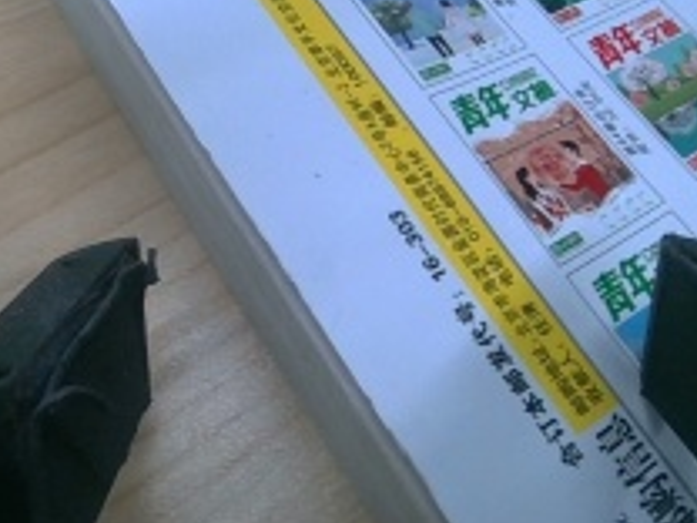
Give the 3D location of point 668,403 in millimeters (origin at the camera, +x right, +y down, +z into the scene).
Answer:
(41, 18, 96)

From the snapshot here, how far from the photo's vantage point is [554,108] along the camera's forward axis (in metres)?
0.122

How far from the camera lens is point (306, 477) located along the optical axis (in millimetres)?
109

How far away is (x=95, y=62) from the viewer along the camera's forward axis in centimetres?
13.0

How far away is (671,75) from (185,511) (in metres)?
0.110

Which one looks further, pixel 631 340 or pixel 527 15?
pixel 527 15

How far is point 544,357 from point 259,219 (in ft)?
0.142

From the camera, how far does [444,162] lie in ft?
0.367

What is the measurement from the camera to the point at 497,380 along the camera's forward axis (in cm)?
9.7

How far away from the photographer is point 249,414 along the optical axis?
0.111 metres

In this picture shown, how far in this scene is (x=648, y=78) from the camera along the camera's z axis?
0.130m

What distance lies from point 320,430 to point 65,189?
0.194 ft

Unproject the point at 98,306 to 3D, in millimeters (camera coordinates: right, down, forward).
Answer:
(-27, 5, 77)

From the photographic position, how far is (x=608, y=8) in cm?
13.6

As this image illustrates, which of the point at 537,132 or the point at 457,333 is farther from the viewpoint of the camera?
the point at 537,132

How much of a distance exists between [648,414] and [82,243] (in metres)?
0.090

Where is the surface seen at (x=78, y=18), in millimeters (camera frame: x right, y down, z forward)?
(-49, -44, 127)

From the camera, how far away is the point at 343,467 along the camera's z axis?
11.0cm

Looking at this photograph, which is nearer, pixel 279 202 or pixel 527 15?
pixel 279 202

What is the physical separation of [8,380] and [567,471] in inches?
2.66
